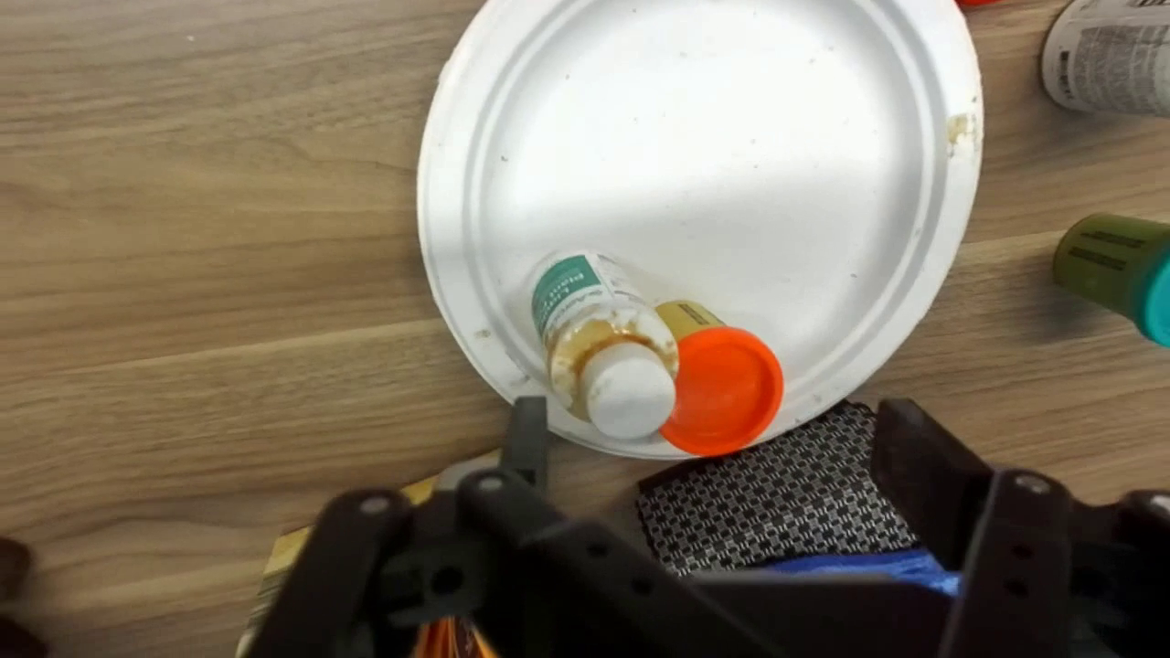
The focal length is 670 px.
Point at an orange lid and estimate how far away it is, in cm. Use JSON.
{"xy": [722, 387], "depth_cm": 24.5}
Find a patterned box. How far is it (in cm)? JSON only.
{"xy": [777, 493], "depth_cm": 28.0}
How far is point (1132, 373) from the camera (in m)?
0.35
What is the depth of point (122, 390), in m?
0.27
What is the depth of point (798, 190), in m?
0.28
